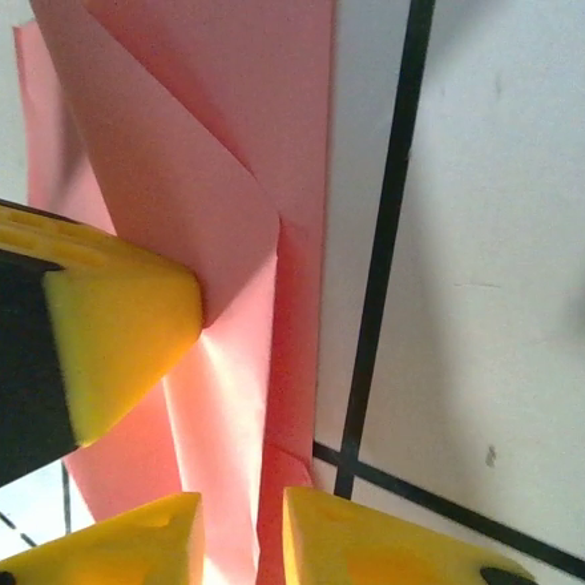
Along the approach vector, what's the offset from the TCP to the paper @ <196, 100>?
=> The paper @ <196, 100> is 5.1 cm ahead.
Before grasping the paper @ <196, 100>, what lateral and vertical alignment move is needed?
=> Jog 0.9 cm left and 6.5 cm up.
